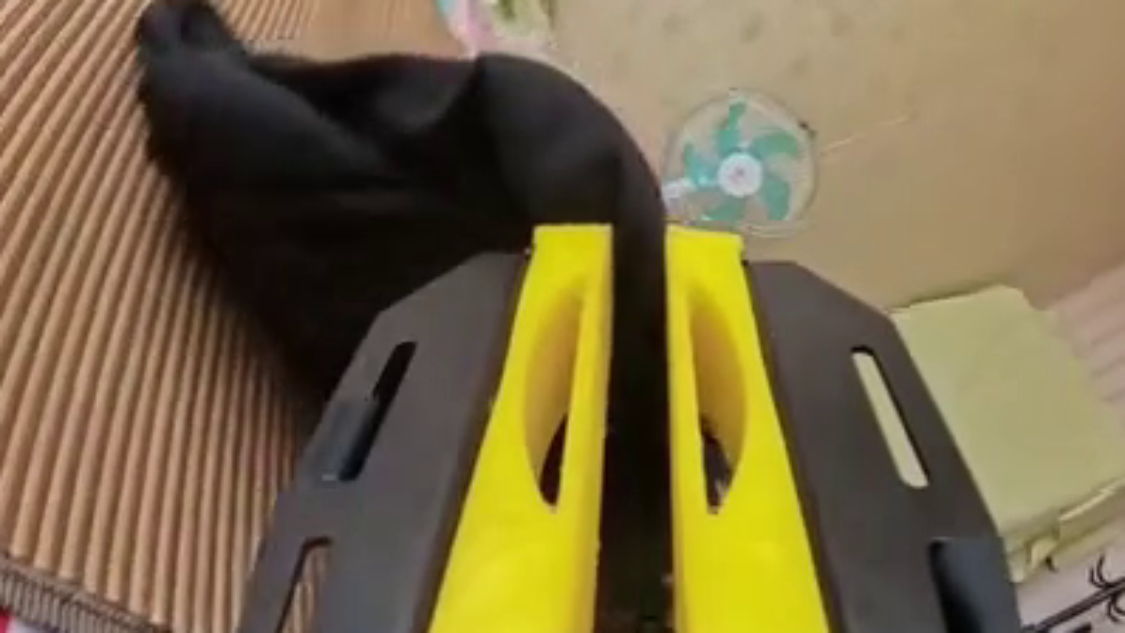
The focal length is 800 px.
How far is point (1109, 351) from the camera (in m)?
2.837
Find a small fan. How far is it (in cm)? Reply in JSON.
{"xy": [747, 168], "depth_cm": 190.4}
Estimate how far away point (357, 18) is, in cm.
65.1
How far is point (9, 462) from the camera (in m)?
0.181
